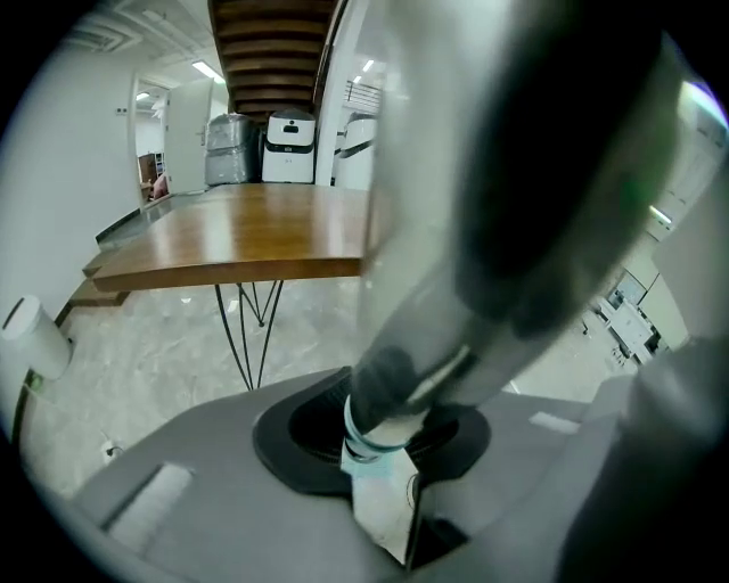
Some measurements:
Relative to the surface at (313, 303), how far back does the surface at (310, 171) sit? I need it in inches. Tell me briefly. Around 24.3 inches deeper.
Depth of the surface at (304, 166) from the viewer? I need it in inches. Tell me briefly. That's 64.9 inches.
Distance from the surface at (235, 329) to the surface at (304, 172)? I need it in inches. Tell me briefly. Close to 69.8 inches.
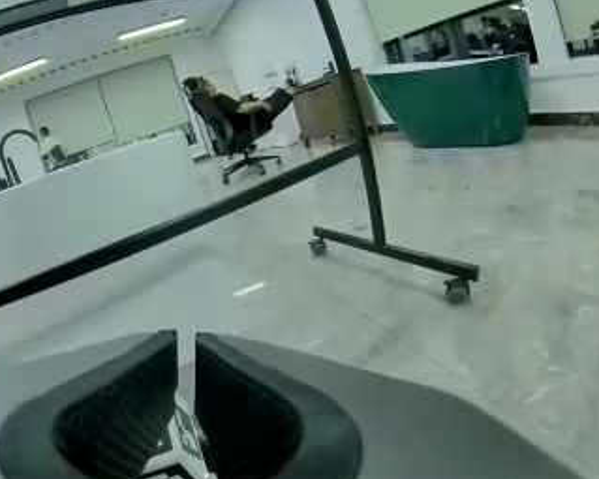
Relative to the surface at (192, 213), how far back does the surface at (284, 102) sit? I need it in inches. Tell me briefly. Around 93.7 inches deeper.
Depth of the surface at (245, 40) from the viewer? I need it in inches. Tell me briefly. That's 126.4 inches.
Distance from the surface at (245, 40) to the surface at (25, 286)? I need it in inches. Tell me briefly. Close to 156.9 inches.
